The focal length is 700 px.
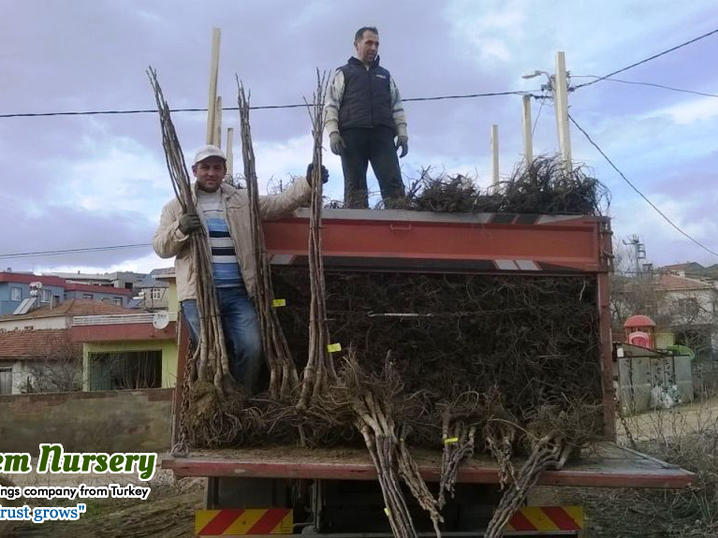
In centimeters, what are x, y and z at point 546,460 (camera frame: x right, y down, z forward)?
(74, 76, 277)

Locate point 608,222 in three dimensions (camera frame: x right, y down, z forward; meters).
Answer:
(1.31, -0.25, 3.70)

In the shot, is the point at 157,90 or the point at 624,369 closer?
the point at 157,90

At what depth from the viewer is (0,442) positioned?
11.6 m

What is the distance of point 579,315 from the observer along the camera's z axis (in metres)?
3.57

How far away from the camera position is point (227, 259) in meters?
3.65

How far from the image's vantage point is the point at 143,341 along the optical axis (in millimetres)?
21147

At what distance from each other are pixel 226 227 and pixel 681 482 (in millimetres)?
2448

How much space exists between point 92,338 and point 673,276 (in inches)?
1575

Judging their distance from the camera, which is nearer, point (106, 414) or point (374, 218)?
point (374, 218)

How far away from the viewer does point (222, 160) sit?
12.7 feet

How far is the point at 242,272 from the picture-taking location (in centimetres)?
361

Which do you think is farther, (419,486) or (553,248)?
(553,248)

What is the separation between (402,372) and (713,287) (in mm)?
32029

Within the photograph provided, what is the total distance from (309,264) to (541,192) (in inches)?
53.0

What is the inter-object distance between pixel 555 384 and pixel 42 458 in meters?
7.72

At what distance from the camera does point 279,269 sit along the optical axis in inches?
142

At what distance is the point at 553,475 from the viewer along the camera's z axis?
2779 millimetres

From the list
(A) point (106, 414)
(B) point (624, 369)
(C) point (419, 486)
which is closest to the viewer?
(C) point (419, 486)

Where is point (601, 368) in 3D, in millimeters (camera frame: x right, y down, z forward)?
(1226, 502, 3550)

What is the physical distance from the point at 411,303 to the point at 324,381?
0.65m

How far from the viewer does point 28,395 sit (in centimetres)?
1181

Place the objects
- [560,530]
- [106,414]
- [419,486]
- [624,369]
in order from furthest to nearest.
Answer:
[624,369]
[106,414]
[560,530]
[419,486]
